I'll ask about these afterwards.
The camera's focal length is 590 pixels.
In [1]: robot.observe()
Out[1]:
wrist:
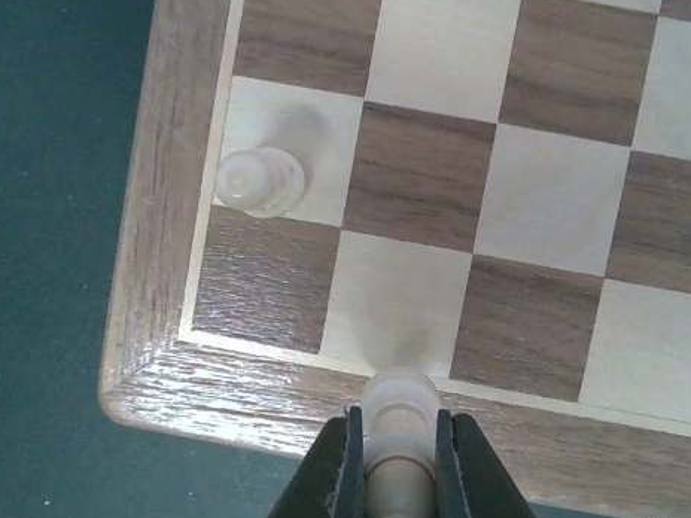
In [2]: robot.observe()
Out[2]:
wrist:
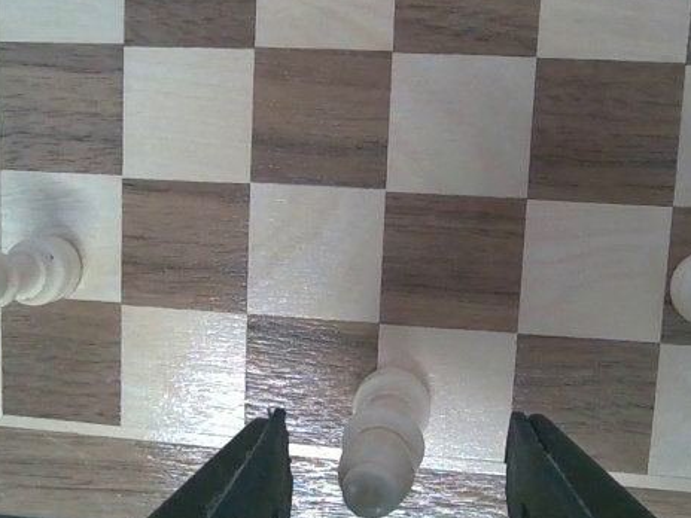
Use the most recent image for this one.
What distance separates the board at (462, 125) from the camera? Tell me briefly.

Depth: 123 mm.

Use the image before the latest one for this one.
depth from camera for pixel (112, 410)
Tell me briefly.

About 144 mm from the camera.

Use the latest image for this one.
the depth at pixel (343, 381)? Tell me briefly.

About 134 mm from the camera.

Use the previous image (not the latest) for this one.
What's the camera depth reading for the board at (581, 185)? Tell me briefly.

Roughly 128 mm from the viewpoint.

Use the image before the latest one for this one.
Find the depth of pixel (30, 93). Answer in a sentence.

The depth is 164 mm.

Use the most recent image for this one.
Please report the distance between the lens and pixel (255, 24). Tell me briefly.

128 mm from the camera.

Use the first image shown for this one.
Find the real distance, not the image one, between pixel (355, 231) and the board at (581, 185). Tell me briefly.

Around 52 mm.

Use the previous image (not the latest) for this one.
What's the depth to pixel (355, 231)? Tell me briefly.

Somewhere near 134 mm.

